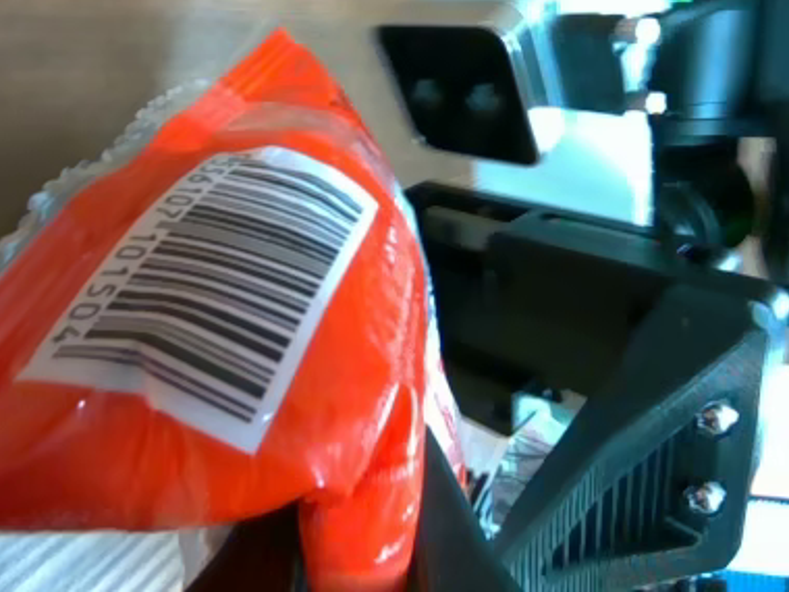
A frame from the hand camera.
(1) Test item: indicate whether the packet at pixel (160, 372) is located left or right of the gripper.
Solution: Left.
